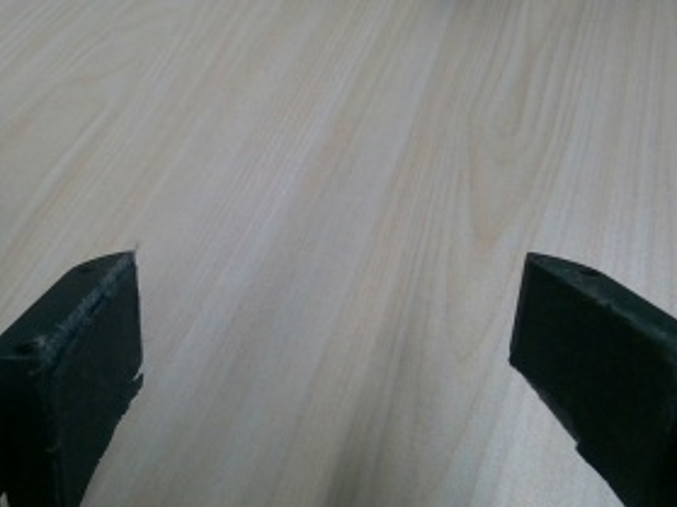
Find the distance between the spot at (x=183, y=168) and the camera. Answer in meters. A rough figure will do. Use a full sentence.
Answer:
The spot at (x=183, y=168) is at a depth of 0.20 meters.
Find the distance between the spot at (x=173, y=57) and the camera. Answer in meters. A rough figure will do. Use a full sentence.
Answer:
The spot at (x=173, y=57) is at a depth of 0.23 meters.
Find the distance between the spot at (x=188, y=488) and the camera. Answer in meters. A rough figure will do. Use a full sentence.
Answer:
The spot at (x=188, y=488) is at a depth of 0.14 meters.
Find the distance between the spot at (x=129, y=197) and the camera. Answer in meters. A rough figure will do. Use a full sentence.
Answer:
The spot at (x=129, y=197) is at a depth of 0.19 meters.
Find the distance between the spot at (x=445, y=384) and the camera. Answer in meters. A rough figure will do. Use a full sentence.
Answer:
The spot at (x=445, y=384) is at a depth of 0.15 meters.
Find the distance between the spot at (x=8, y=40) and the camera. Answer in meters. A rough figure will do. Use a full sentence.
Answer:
The spot at (x=8, y=40) is at a depth of 0.24 meters.
